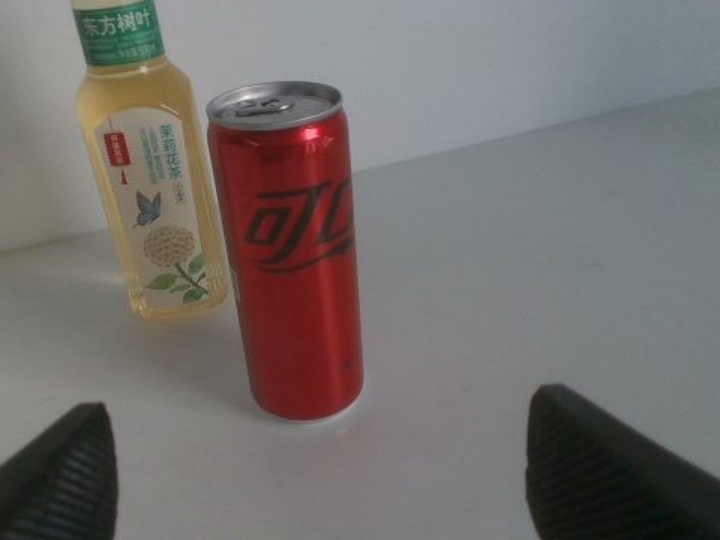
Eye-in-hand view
Question: Give me a length estimate for the red can.
Options: 15 centimeters | 25 centimeters | 70 centimeters | 42 centimeters
Answer: 15 centimeters

Question: How far should the jaws open to grab the red can?
Options: 5 centimeters | 4 centimeters
Answer: 5 centimeters

Question: Check which of the yellow drink bottle and the red can is farther from the camera.
Options: the yellow drink bottle | the red can
Answer: the yellow drink bottle

